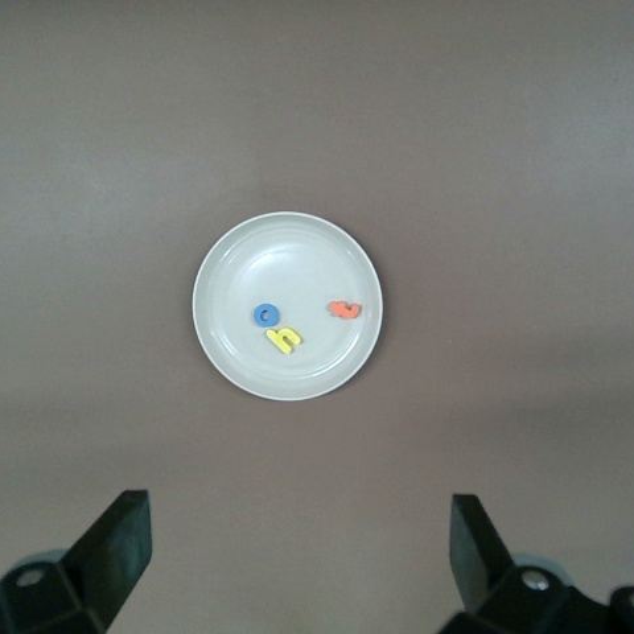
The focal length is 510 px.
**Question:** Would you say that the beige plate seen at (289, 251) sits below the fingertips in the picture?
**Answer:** no

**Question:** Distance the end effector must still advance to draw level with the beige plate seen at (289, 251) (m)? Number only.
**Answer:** 0.392

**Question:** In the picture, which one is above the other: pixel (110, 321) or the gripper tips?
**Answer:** pixel (110, 321)

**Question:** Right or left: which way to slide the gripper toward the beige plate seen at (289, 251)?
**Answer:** left

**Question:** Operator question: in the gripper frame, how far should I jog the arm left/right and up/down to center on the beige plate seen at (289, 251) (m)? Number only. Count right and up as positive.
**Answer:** (-0.037, 0.087)

